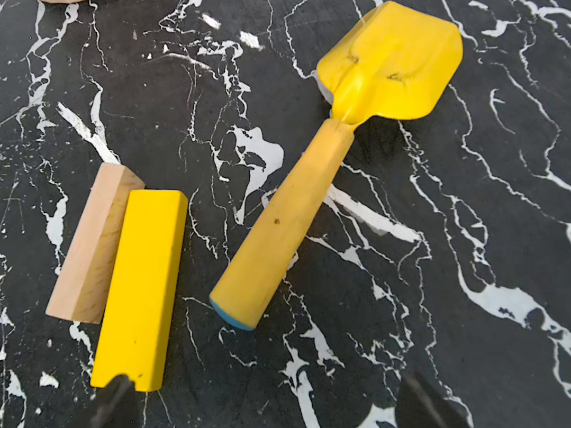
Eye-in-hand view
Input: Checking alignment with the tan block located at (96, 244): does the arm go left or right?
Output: left
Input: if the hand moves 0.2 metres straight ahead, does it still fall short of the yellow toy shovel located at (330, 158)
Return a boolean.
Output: false
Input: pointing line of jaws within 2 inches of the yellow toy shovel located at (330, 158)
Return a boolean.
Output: true
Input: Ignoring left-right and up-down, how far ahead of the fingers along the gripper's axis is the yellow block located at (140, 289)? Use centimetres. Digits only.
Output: 7.2
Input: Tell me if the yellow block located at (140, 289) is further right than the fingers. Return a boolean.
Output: false
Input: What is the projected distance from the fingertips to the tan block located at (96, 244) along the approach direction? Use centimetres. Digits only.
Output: 8.4
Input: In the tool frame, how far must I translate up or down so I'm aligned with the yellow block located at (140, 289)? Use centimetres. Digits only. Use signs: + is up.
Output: -3.1
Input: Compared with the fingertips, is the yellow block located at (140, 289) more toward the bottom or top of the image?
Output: top
